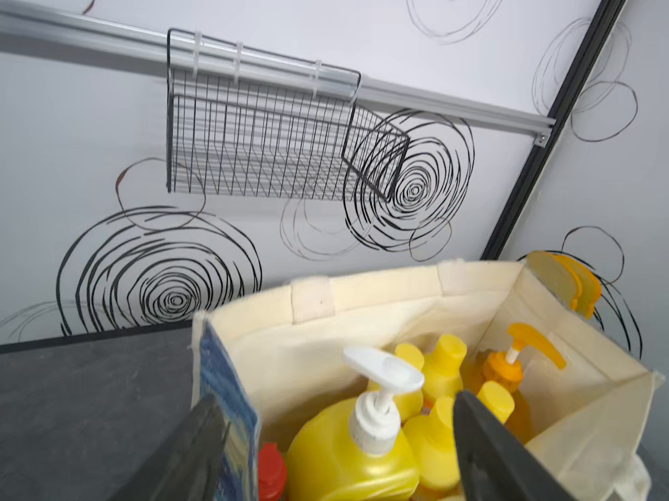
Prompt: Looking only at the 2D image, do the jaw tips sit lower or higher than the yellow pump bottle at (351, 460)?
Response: Higher.

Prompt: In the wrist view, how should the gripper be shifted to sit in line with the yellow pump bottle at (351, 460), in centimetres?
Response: right 1.0 / down 16.5

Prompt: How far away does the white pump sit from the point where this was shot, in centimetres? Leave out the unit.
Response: 23.2

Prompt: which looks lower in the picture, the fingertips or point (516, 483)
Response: Point (516, 483).

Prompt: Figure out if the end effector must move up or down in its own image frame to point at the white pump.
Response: down

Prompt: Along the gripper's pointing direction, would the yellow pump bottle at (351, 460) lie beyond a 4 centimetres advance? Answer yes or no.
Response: Yes.

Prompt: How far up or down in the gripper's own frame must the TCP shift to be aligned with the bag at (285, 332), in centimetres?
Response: down 11.3

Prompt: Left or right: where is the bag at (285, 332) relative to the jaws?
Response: left

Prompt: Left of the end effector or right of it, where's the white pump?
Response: right

